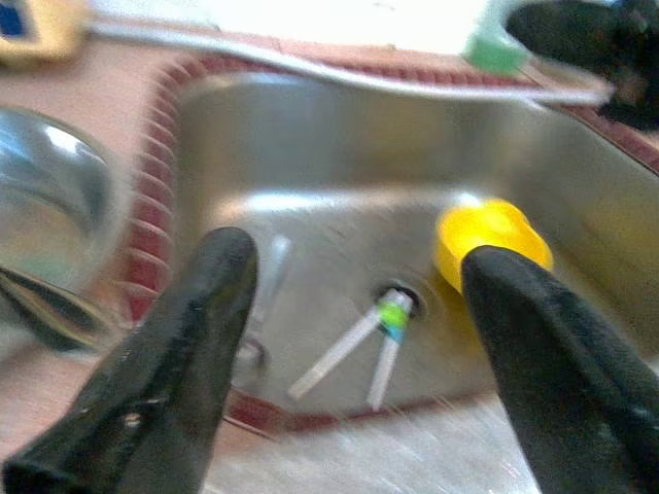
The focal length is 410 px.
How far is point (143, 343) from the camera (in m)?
0.064
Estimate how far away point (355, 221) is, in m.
0.463
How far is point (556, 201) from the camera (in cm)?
45.7
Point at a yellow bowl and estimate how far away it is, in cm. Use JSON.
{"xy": [495, 223], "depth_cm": 42.8}
